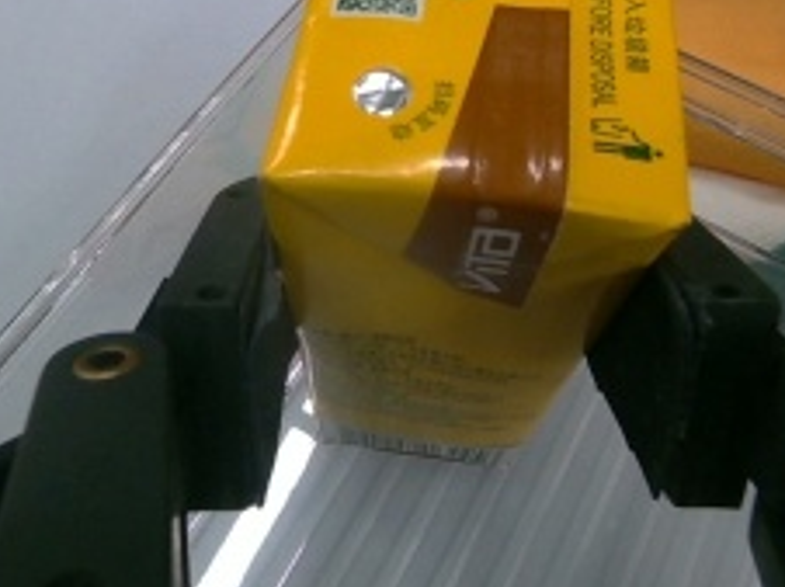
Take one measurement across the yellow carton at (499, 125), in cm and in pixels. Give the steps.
Actual span: about 4.1 cm
Opposite edges: (276, 125), (682, 125)
Span in pixels = 682 - 276 = 406 px
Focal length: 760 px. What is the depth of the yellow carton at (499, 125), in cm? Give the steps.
Depth = focal length * actual span / span in pixels = 760 * 4.1 / 406 = 7.7 cm
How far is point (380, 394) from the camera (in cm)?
12.8
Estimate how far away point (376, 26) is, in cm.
8.1
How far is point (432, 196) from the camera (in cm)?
7.2
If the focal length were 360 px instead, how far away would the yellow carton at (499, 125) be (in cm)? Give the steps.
Depth = focal length * actual span / span in pixels = 360 * 4.1 / 406 = 3.6 cm
